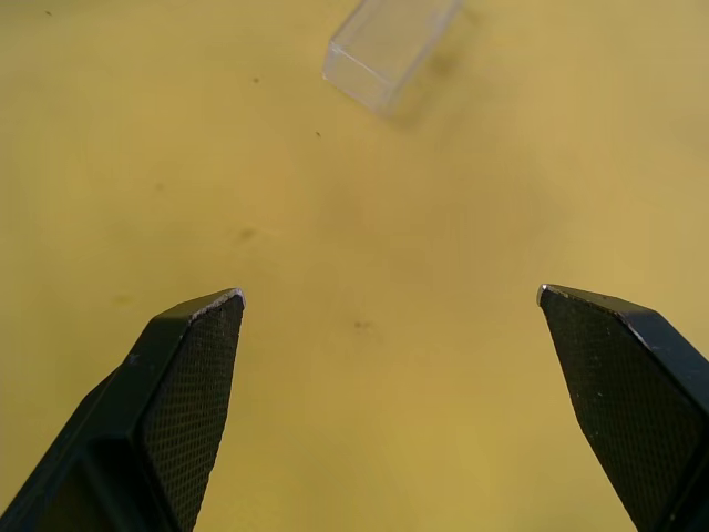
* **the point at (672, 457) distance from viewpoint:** 6 centimeters
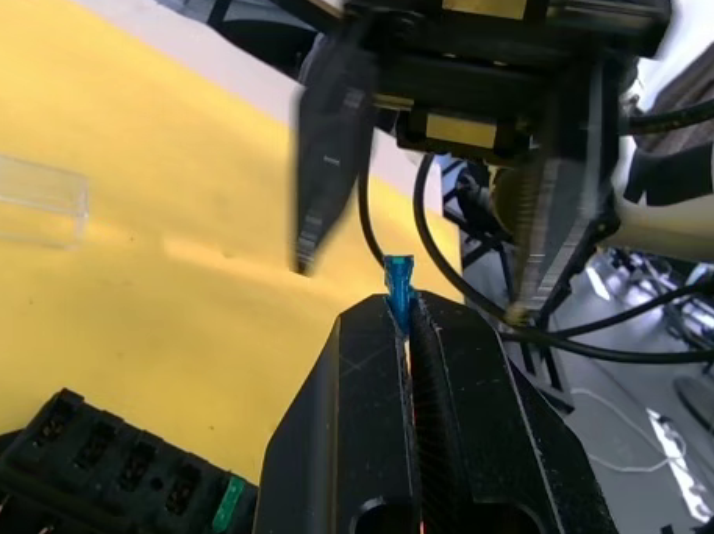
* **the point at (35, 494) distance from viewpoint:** 18 centimeters
